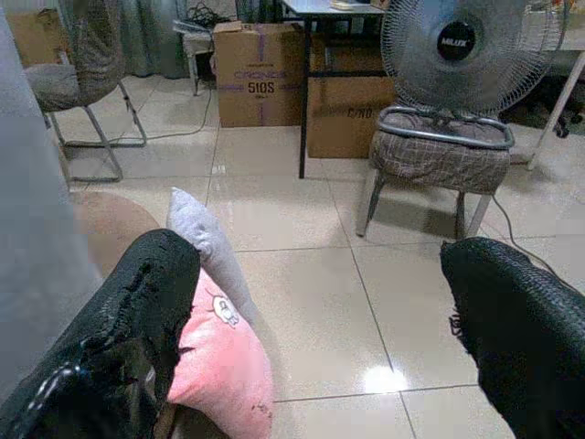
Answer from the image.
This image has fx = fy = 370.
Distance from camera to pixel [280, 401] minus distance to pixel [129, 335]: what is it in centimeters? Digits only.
81.6
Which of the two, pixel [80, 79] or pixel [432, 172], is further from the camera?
pixel [80, 79]
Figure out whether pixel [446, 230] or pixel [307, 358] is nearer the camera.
pixel [307, 358]
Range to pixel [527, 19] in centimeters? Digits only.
91.5
